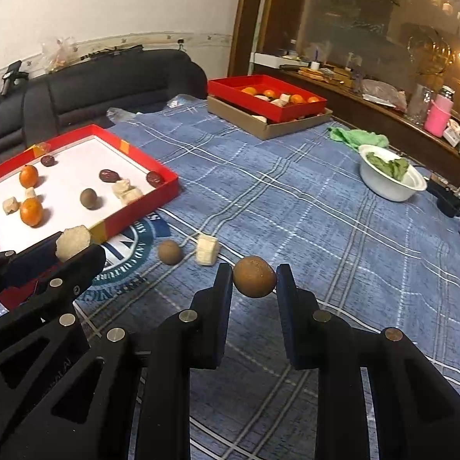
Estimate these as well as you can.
Q: A tight bounding box around the round brown fruit at (x=255, y=274) must grow to also include the loose brown fruit at (x=170, y=252). Which side edge has to be pushed outward, the left or right one?
a) left
b) right
A: a) left
Q: If the loose brown fruit at (x=170, y=252) had been mistakenly moved to exactly where the round brown fruit at (x=255, y=274) is, which way would it need to go back in the image, right or left?
a) left
b) right
A: a) left
Q: Does moving the white bowl at (x=391, y=184) to the image centre require increasing its x-coordinate?
a) yes
b) no
A: b) no
